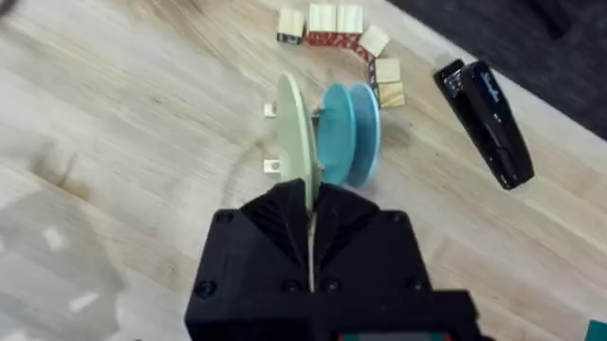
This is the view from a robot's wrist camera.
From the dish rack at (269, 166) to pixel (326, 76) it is 14 centimetres.
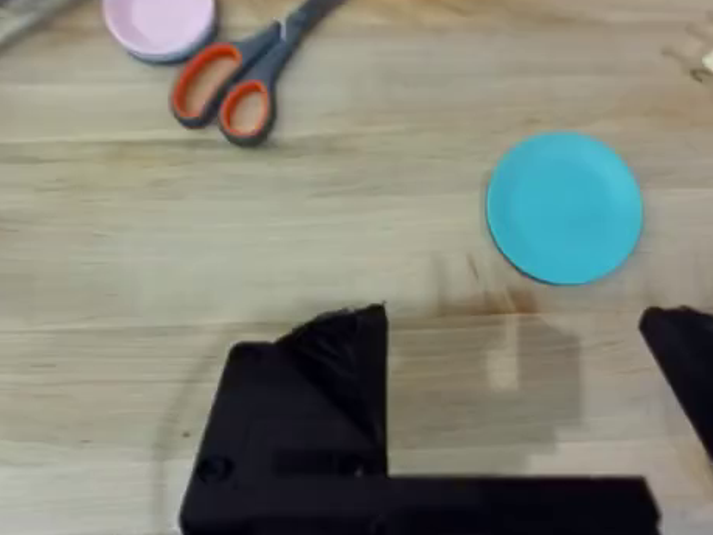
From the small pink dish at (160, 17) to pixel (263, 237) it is 18 centimetres.
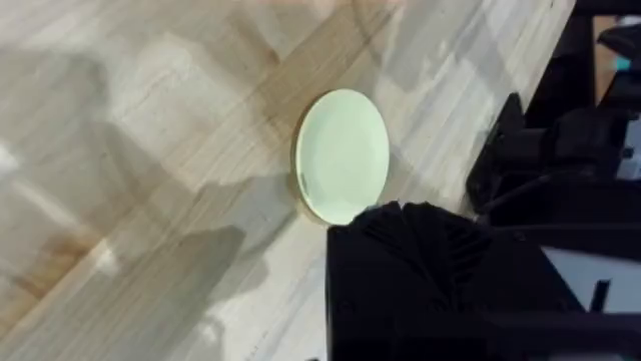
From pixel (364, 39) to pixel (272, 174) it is 15 centimetres.
